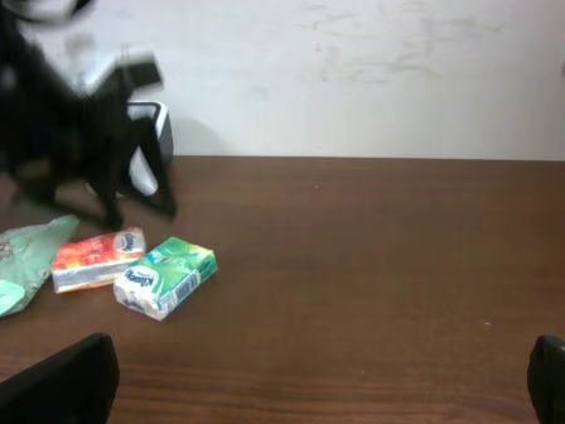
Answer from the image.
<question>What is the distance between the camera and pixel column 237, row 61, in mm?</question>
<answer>Estimated at 570 millimetres.</answer>
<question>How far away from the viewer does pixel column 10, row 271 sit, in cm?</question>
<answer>Pixel column 10, row 271 sits about 37 centimetres away.</answer>
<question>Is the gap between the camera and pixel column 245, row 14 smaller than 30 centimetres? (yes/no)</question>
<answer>no</answer>
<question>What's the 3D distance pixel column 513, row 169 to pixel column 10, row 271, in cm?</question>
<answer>Just about 62 centimetres.</answer>
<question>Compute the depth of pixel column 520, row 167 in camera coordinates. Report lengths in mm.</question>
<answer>579 millimetres.</answer>
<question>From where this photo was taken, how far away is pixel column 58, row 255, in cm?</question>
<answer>The depth is 38 centimetres.</answer>
